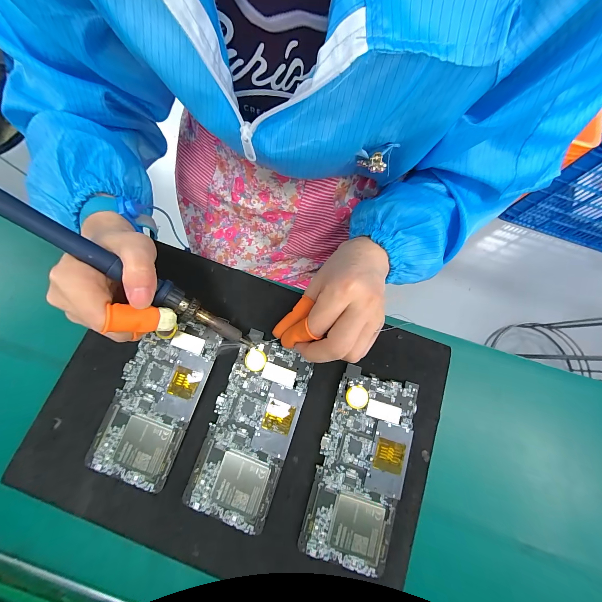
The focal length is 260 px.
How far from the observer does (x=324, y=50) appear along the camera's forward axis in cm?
13.7

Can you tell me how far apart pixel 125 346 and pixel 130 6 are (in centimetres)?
26.0

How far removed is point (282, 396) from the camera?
0.758 ft

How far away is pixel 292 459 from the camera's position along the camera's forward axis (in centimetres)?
23.1

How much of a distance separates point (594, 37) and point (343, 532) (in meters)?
0.365

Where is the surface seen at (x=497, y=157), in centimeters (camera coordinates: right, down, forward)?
(18.5, -13.5, 24.3)

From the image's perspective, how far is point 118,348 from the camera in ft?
0.807

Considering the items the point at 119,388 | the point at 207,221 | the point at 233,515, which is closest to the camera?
the point at 233,515

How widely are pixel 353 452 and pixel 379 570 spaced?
0.087 metres

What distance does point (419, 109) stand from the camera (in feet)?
0.643

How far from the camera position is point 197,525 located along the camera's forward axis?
0.215 meters

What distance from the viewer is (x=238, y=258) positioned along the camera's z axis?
1.308ft

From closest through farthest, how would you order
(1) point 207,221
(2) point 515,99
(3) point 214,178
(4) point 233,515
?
(2) point 515,99 < (4) point 233,515 < (3) point 214,178 < (1) point 207,221

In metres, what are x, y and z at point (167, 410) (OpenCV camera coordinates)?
(-0.120, 0.098, 0.231)

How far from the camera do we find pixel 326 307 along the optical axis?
0.641 feet

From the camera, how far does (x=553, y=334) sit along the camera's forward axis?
903 mm

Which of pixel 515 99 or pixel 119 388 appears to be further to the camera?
pixel 119 388

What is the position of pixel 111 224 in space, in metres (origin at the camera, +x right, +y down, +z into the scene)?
(-0.168, -0.067, 0.228)

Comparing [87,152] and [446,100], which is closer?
[446,100]

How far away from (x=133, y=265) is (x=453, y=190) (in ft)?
0.974

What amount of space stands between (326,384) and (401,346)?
0.083 meters

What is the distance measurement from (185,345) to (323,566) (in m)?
0.216
